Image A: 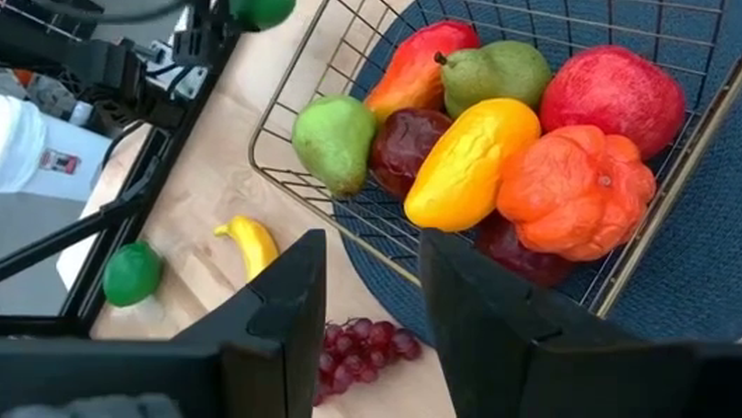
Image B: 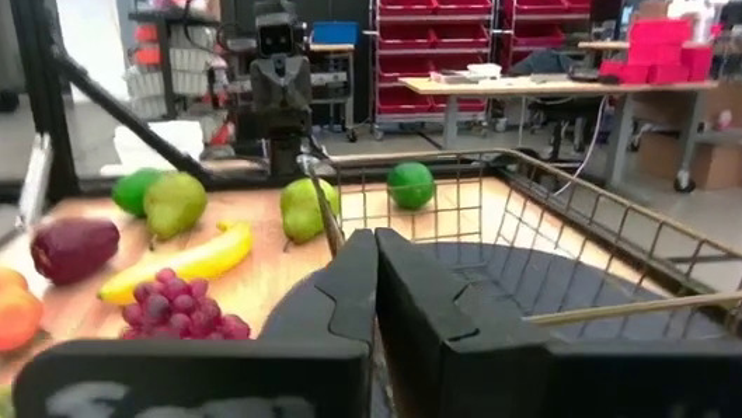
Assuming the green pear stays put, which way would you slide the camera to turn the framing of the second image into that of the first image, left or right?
Left
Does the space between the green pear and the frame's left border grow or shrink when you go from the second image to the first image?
Grow
